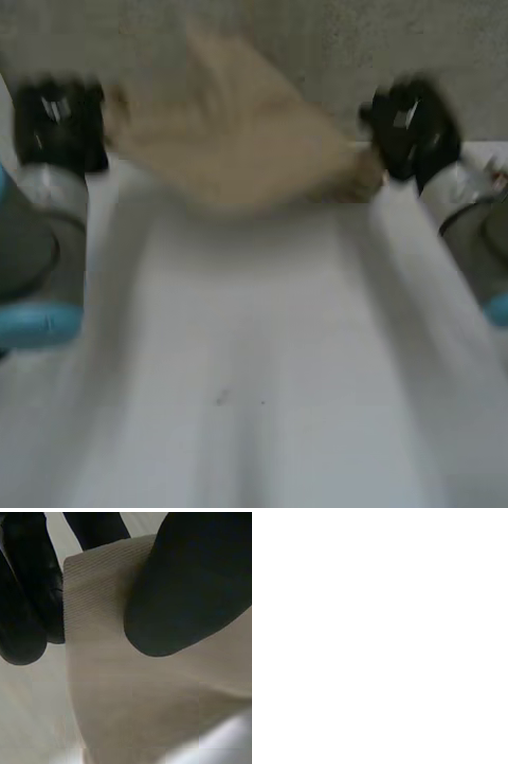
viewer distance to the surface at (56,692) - 0.626 metres
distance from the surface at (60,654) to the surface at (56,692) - 0.061 metres
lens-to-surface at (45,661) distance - 0.619 metres
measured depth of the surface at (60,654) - 0.625 metres
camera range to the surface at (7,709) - 0.613 metres
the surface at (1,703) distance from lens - 0.610 metres
